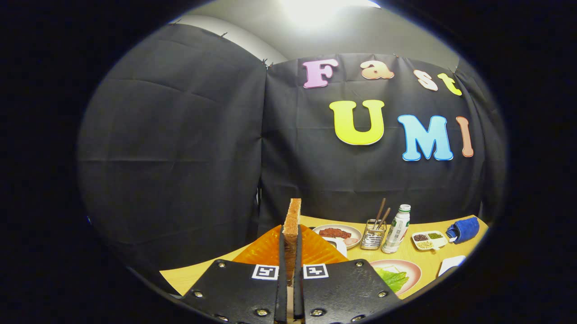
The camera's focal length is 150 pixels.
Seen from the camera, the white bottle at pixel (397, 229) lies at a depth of 31.6 cm.
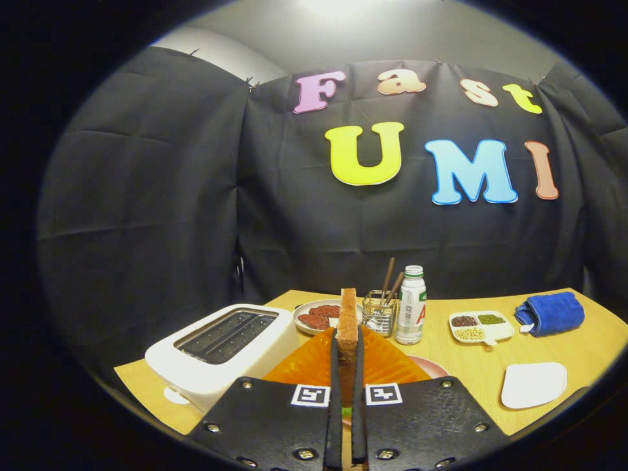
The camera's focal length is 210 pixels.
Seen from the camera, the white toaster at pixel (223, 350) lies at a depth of 18.9 cm.
